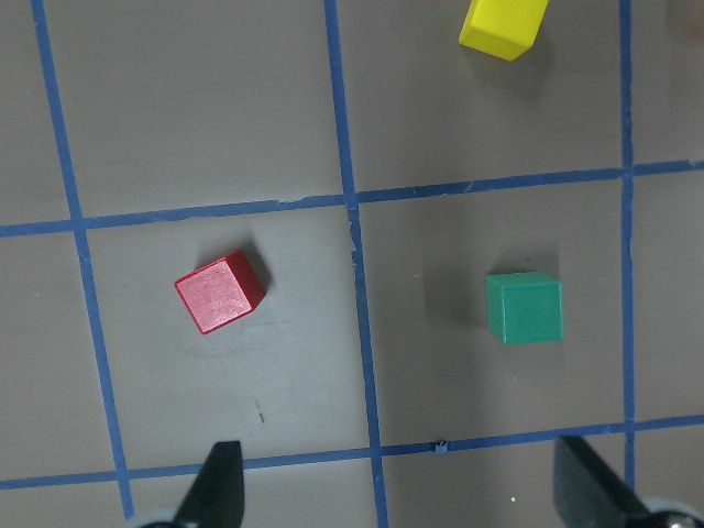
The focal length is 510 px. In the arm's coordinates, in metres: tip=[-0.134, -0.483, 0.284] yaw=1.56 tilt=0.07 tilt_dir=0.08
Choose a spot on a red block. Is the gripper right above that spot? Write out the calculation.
Red block: at (221, 292)
Going straight down, the gripper lands at: (367, 274)
Gap right in the picture ≈ -0.116 m
Gap up in the picture ≈ -0.003 m
Picture right, in the arm's axes = (cos(yaw), sin(yaw)) = (cos(1.56), sin(1.56)) = (0.011, 1.000)
Picture up, in the arm's axes = (-sin(yaw), cos(yaw)) = (-1.000, 0.011)
Move = gap right × picture right + gap up × picture up = -0.116 × (0.011, 1.000) + (-0.003) × (-1.000, 0.011) = (0.002, -0.116) m
New position = tip + move = (-0.134, -0.483) + (0.002, -0.116) = (-0.132, -0.599) m
Length of the move = √(0.002² + (-0.116)²) = 0.116 m
Lined up (within 0.02 m)? 0.116 ≥ 0.02, so no
